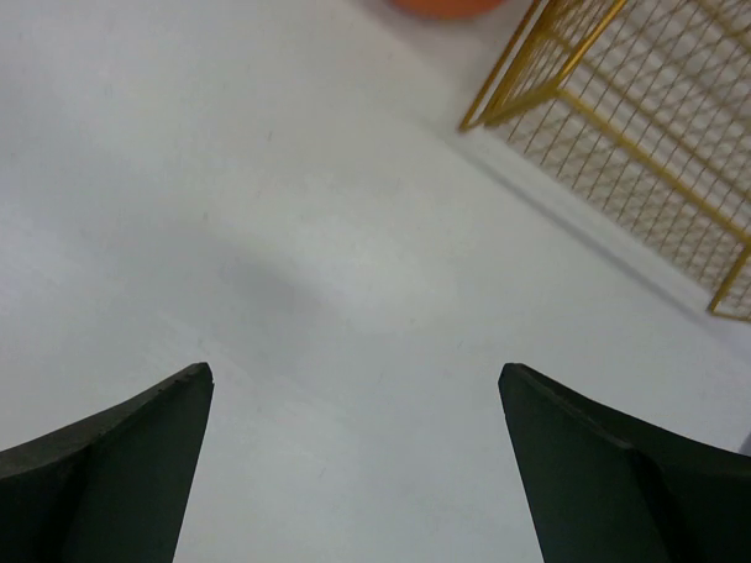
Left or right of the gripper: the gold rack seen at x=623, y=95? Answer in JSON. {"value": "right"}
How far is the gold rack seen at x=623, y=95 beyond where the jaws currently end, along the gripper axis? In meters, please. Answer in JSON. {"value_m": 0.249}
